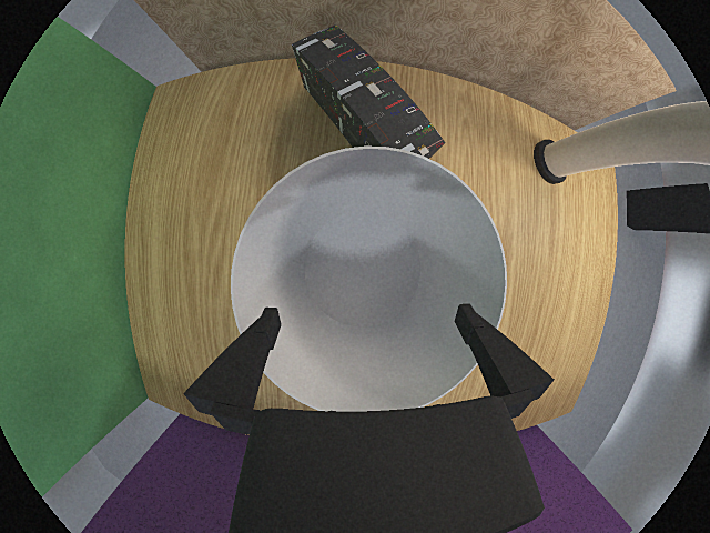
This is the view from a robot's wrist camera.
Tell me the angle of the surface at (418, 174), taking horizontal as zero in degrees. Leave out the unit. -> 86
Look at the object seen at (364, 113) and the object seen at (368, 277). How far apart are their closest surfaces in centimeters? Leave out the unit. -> 0.9
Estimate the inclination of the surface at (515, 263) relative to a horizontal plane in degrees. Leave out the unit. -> 0
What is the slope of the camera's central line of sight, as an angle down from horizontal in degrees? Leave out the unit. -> 83
